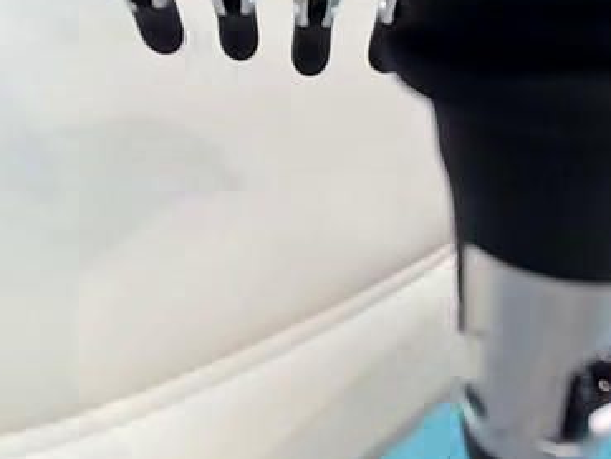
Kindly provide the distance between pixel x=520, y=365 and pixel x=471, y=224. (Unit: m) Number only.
0.019
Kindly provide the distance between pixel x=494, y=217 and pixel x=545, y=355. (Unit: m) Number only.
0.019
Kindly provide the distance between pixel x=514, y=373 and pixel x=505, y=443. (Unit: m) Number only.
0.013
